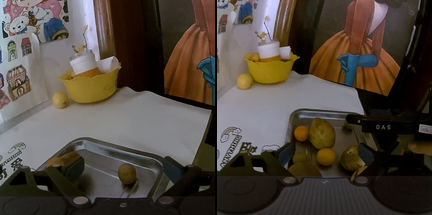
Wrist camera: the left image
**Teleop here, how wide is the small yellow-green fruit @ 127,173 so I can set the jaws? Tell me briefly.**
0.025 meters wide.

